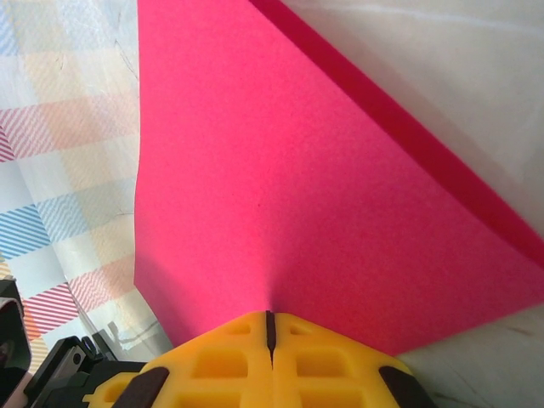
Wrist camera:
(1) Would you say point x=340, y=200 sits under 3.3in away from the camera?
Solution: Yes.
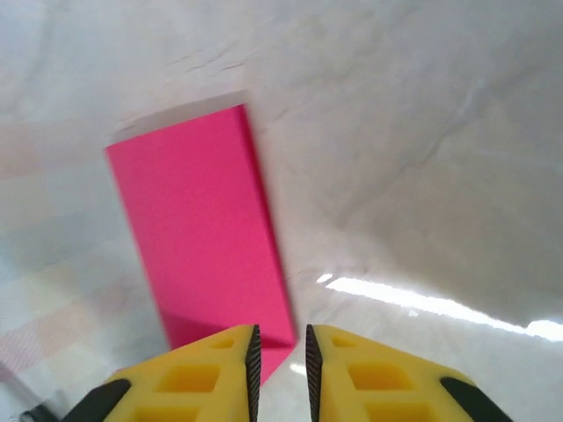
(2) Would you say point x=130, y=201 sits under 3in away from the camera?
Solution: No.
